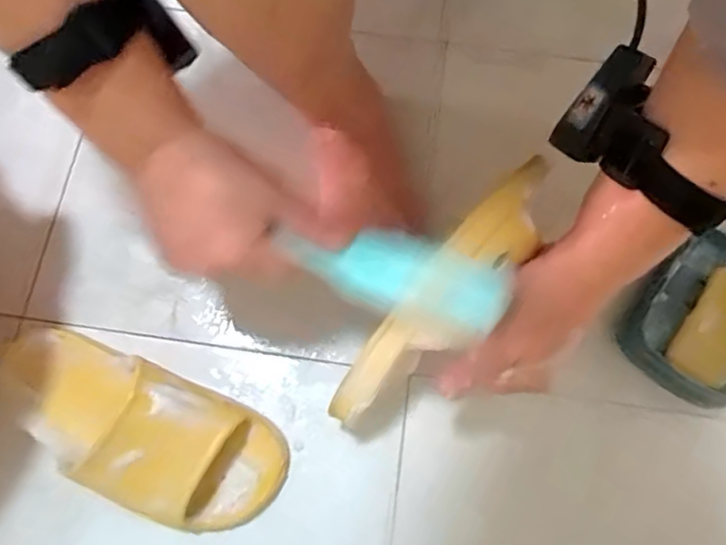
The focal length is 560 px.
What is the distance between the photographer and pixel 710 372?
43.8 cm

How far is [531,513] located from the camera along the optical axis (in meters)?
0.446

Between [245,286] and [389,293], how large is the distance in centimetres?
10.9

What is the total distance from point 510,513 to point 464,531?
0.130ft

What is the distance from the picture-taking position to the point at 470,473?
1.486 ft

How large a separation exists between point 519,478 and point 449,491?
0.188 ft

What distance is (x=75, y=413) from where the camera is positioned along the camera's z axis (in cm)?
41.1

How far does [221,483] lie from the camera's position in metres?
0.420

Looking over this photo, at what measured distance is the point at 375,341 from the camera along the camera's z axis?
380 millimetres

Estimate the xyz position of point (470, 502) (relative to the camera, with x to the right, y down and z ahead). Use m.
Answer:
(0.085, 0.181, 0.447)

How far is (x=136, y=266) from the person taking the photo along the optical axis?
0.488 m

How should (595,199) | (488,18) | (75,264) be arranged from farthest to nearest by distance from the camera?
(488,18), (75,264), (595,199)

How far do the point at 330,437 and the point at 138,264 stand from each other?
0.222 meters

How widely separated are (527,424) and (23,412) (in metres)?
0.411

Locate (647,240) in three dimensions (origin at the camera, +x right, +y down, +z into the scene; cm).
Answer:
(15.8, -1.8, 31.4)

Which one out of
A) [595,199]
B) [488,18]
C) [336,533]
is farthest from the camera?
[488,18]

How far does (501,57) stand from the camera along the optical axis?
0.593 metres

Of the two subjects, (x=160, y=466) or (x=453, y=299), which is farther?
(x=160, y=466)

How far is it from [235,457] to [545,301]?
0.255 meters

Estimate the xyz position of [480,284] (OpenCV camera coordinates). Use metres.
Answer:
(0.071, 0.007, 0.341)

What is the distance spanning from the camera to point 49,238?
0.496m

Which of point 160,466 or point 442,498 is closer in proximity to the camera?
point 160,466

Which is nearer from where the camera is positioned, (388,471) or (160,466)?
(160,466)
